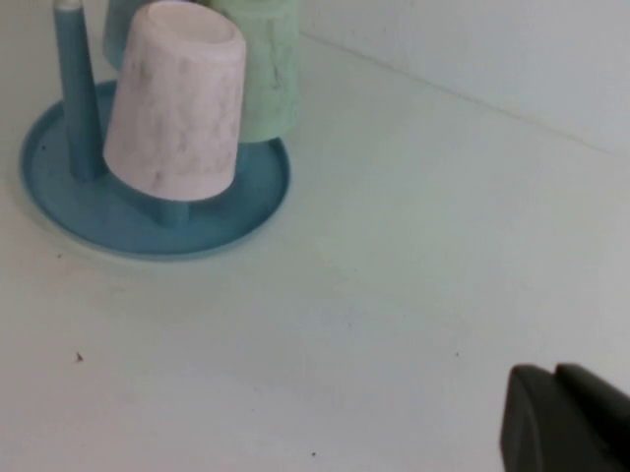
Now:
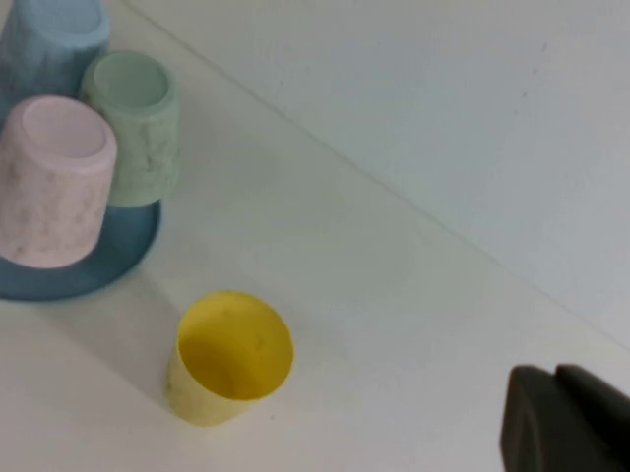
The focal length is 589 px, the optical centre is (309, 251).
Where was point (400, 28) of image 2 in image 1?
out of view
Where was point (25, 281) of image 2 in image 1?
[162, 240]
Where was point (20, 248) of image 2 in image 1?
[158, 174]
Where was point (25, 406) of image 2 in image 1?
[181, 359]
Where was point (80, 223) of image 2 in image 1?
[217, 135]
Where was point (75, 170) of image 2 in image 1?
[208, 57]
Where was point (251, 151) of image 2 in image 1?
[365, 107]
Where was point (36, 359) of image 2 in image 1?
[186, 312]
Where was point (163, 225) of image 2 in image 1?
[291, 180]
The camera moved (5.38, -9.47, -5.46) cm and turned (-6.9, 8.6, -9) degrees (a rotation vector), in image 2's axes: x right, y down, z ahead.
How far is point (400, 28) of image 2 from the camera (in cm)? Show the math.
Same point in image 1: out of view, so can't triangulate
Estimated depth ≈ 51.6 cm
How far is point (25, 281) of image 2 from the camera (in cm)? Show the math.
Same point in image 1: (162, 240)
Lens distortion: small
With the camera's turn undone = (162, 240) rotated by (6.9, -8.6, 9) degrees = (71, 135)
Disparity in y = 135 - 281 = -146 px
Pixels from centre = 135 - 251 = -116 px
Depth = (focal length · move down - pixels from centre · move ahead) / disparity = (589 · (-9.47) - (-116) · (-5.46)) / (-146) = (-5577.83 - 633.36) / (-146) = -6211.19 / (-146) = 42.5 cm
